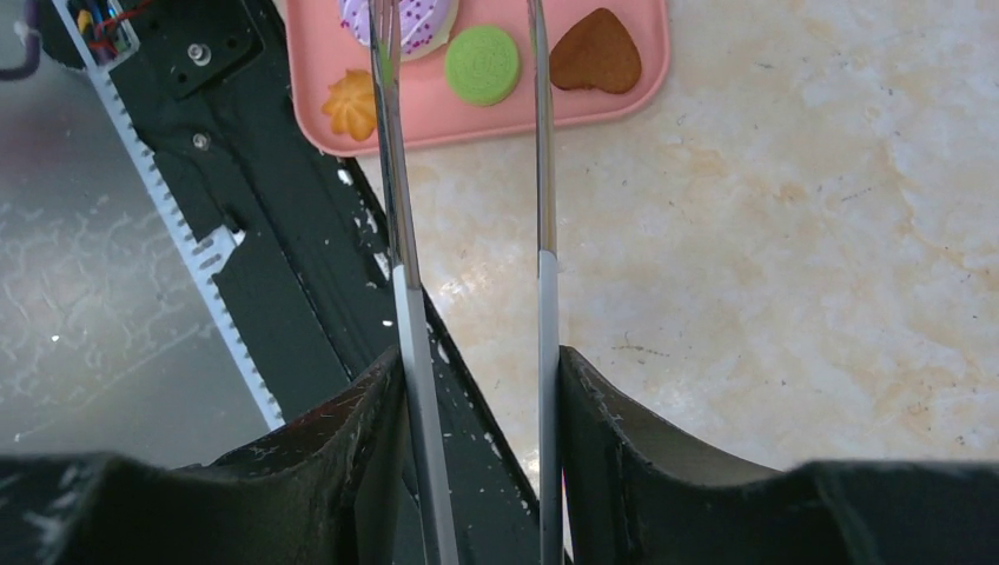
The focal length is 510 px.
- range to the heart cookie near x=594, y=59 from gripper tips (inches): 8.0
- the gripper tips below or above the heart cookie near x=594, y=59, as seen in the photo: below
